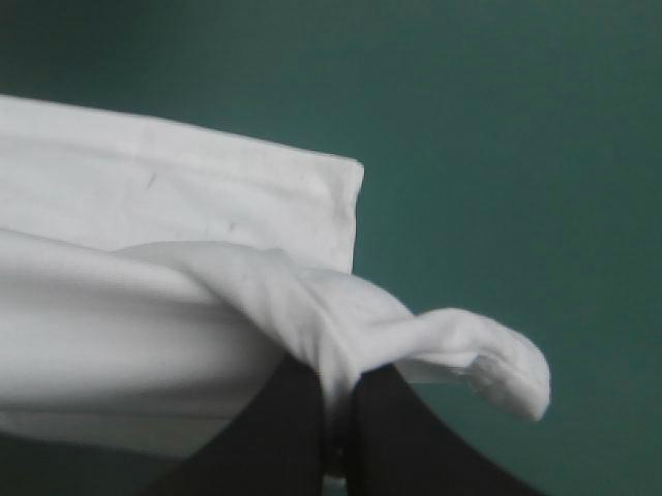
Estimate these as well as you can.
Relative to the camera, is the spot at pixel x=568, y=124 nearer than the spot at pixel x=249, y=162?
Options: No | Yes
No

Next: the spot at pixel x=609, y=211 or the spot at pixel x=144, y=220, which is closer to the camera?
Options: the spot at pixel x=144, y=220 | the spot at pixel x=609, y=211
the spot at pixel x=144, y=220

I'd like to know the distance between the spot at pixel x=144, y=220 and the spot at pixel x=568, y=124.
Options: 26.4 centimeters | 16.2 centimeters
26.4 centimeters

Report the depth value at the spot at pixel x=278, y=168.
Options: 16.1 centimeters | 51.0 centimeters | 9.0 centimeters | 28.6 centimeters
28.6 centimeters

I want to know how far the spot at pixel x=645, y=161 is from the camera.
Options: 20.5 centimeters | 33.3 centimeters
33.3 centimeters

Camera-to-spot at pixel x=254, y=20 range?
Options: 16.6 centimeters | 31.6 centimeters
31.6 centimeters

